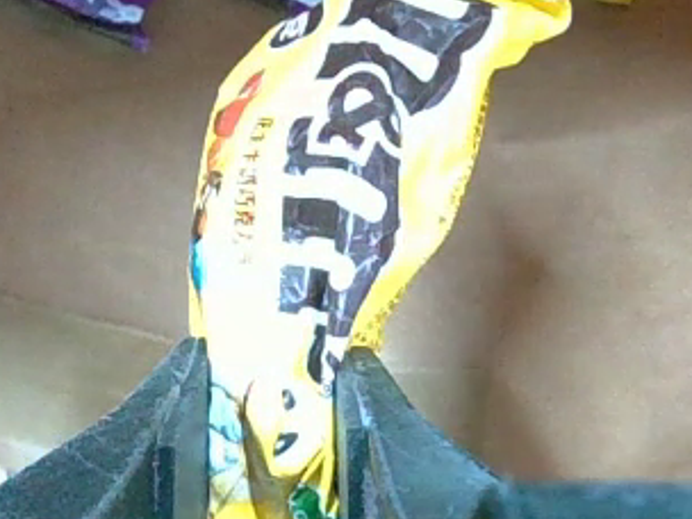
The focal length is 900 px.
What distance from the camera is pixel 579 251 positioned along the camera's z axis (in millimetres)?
277

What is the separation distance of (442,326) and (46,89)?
0.501ft

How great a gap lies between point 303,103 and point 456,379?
156mm

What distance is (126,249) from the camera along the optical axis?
0.282 meters

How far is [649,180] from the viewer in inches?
11.08

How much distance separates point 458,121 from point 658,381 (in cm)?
13.5

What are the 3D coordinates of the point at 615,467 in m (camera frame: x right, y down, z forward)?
(0.071, 0.055, 0.239)

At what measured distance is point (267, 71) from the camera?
14.5cm

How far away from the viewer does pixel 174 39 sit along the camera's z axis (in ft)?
1.052

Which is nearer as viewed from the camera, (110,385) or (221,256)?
(221,256)

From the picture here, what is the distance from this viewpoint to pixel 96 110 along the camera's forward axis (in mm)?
300

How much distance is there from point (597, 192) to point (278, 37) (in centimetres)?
16.5

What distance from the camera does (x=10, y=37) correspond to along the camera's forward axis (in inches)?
11.80

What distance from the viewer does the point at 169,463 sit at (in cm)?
9.6

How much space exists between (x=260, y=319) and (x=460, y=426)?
0.146 meters

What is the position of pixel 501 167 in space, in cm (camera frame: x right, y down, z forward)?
(5.2, -3.1, 30.4)

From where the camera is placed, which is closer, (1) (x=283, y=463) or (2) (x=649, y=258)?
(1) (x=283, y=463)

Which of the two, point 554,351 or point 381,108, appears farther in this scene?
point 554,351

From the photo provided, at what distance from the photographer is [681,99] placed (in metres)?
0.298

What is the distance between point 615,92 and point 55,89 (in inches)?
7.52

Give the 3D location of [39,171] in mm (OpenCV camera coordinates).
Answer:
(-98, -28, 282)
